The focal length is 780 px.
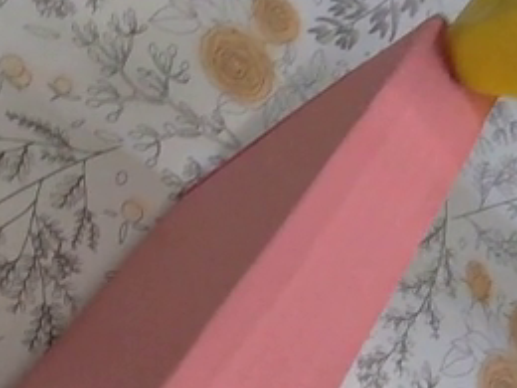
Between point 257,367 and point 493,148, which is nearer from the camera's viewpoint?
point 257,367

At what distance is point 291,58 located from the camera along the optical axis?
0.380 m

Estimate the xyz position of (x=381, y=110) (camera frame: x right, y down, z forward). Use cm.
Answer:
(2.7, -1.8, 18.6)

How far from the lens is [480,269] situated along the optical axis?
0.405 meters

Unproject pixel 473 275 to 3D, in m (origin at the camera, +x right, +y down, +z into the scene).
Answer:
(0.107, 0.042, 0.401)

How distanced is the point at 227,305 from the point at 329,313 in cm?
2.4

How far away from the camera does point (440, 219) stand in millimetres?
401

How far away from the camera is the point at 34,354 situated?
24.9 cm

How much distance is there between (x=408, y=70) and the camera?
198mm

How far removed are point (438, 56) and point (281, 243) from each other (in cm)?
8.1

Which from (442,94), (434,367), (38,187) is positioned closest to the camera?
(442,94)

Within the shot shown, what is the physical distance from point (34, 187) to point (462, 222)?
0.751ft

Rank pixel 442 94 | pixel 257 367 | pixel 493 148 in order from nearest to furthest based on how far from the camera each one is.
1. pixel 257 367
2. pixel 442 94
3. pixel 493 148

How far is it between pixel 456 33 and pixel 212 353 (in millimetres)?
112

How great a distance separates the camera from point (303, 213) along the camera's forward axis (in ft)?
0.524

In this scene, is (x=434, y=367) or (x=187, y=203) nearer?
(x=187, y=203)

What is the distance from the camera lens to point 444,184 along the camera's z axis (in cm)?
19.2

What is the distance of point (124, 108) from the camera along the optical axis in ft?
1.018

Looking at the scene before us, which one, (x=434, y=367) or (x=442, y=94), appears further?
(x=434, y=367)

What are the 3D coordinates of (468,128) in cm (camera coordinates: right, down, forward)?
(5.2, -1.6, 20.5)

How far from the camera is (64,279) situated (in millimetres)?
266

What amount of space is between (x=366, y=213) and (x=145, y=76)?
17.5cm

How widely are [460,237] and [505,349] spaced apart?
6.0cm
